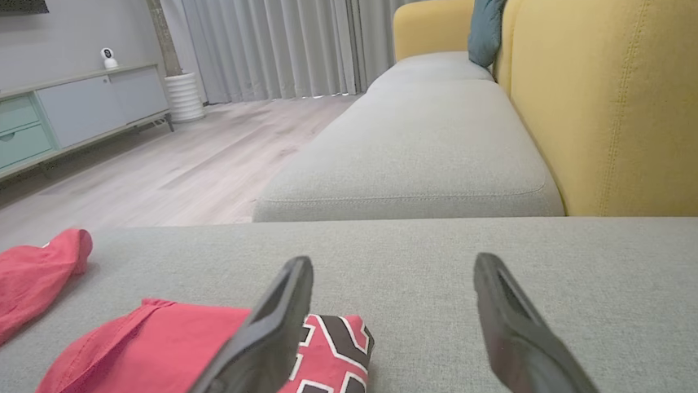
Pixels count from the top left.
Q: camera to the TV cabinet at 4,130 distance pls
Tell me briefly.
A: Depth: 210.9 centimeters.
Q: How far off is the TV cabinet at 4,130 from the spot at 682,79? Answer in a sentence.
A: That's roughly 266.9 centimeters.
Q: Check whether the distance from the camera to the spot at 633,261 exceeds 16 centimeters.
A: Yes.
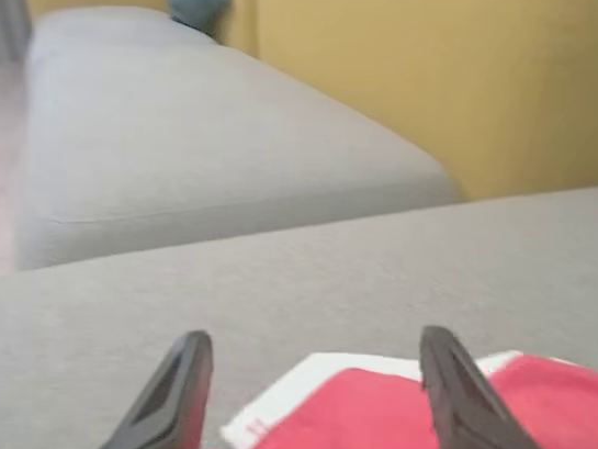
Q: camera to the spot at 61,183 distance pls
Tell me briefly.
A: Depth: 64.0 centimeters.
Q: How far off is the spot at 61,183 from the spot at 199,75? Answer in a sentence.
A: That's roughly 54.0 centimeters.
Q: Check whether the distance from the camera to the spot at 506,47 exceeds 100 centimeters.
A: No.
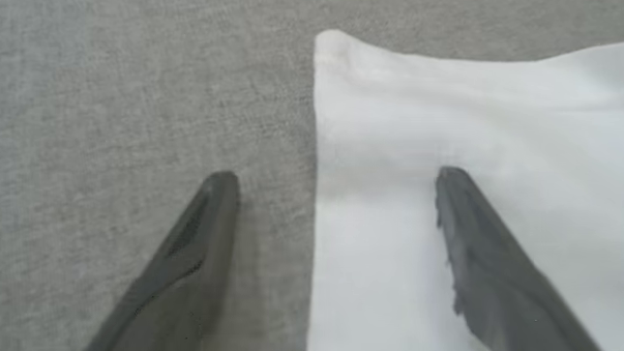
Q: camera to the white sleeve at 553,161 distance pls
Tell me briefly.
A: Depth: 11.4 centimeters.
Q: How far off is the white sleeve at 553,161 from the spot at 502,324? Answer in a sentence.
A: That's roughly 5.5 centimeters.
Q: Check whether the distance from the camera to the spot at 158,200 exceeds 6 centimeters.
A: Yes.
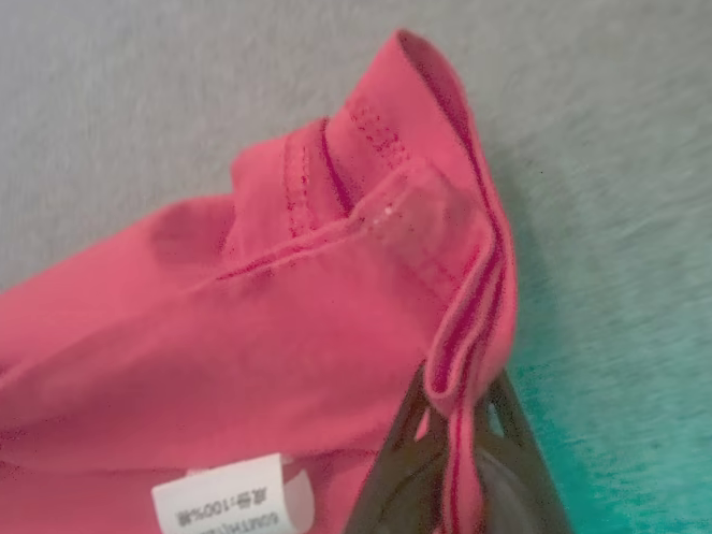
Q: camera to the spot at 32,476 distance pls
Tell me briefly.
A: Depth: 15.3 centimeters.
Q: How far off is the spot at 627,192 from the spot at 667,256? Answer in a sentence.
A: That's roughly 1.5 centimeters.
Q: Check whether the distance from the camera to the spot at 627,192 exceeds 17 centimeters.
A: No.
